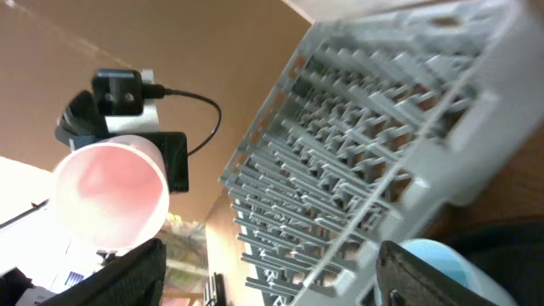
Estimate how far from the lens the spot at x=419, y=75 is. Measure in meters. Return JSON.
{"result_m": 0.352}
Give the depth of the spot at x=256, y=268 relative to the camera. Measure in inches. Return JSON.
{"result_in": 17.9}
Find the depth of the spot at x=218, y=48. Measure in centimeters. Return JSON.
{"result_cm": 86.0}
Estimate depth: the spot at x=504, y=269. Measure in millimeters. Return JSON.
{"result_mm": 231}
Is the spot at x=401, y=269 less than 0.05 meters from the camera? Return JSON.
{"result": false}
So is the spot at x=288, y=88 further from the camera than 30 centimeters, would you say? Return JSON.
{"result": true}
